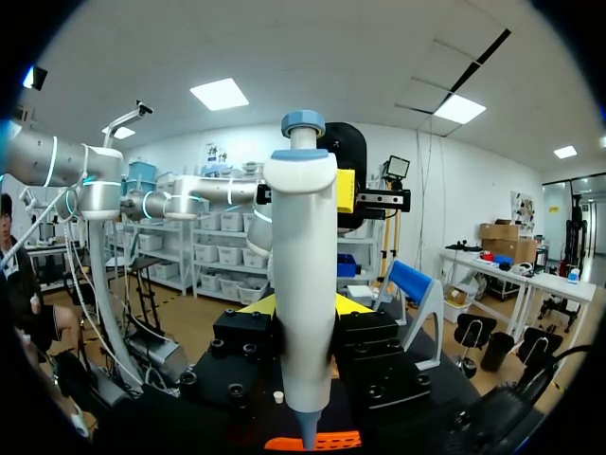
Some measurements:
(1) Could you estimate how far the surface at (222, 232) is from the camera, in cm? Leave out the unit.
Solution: 229.8
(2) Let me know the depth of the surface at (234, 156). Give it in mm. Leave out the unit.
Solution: 2826
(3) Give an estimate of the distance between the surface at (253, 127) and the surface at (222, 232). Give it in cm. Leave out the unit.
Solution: 169.6
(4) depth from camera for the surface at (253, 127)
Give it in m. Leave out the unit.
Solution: 2.805
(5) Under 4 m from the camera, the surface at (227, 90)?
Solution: Yes.
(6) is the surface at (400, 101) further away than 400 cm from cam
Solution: No.
